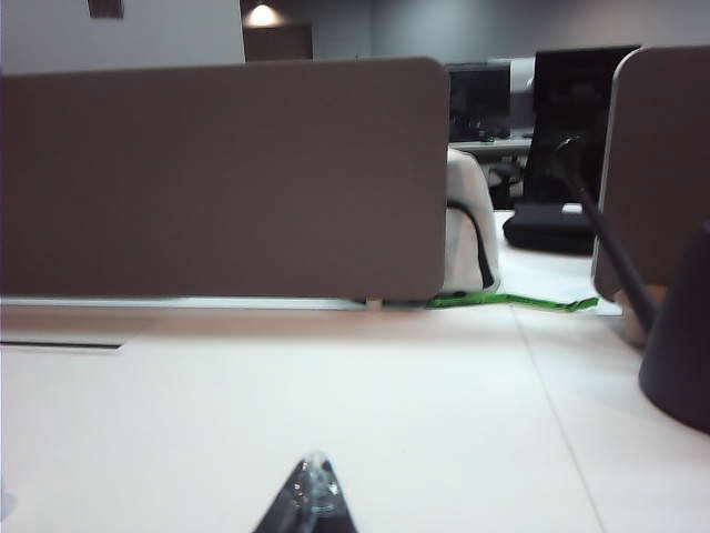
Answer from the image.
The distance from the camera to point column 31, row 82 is 67 centimetres.
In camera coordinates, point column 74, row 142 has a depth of 69 centimetres.
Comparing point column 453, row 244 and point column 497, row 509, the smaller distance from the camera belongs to point column 497, row 509.
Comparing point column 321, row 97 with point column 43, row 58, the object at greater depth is point column 43, row 58.
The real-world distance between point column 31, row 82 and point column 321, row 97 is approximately 39 centimetres.
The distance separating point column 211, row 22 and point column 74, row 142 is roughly 98 centimetres.
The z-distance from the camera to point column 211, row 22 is 150 centimetres.
